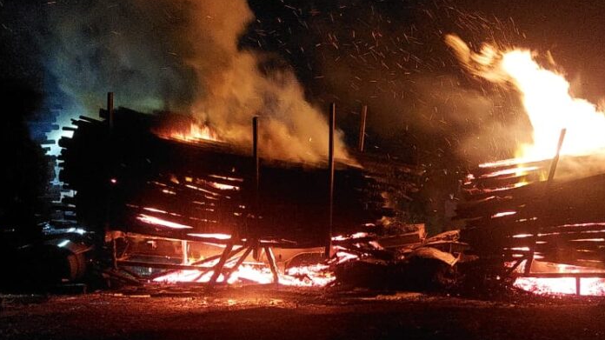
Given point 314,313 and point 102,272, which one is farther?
point 102,272

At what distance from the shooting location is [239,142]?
49.6 ft

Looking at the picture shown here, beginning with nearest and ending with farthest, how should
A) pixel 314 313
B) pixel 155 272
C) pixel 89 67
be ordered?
pixel 314 313 → pixel 155 272 → pixel 89 67

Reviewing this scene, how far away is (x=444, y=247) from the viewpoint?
523 inches

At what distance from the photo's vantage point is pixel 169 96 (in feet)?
59.2

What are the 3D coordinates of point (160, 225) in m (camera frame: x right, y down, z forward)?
(-3.32, 1.34, 13.88)

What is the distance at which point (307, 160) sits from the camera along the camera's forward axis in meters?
13.7

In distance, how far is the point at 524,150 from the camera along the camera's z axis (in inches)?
506

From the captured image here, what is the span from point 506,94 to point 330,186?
5.43 metres

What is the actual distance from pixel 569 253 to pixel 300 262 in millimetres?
6520

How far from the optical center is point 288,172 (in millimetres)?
13390

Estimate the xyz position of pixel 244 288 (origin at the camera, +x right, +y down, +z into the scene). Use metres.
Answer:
(-1.25, 2.58, 12.38)

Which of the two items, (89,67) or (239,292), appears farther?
(89,67)

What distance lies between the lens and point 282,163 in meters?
13.4

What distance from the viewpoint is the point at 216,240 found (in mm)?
13543

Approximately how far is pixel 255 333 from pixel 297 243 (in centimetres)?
598

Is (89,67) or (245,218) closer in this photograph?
(245,218)

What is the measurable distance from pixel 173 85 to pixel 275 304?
982 centimetres

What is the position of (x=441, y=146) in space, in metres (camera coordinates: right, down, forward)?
(6.24, -1.09, 24.85)

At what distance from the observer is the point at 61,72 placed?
20.4 meters

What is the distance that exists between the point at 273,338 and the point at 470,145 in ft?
56.6

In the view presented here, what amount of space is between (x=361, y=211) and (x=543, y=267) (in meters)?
4.49

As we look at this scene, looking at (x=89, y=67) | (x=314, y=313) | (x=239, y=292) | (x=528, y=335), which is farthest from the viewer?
(x=89, y=67)
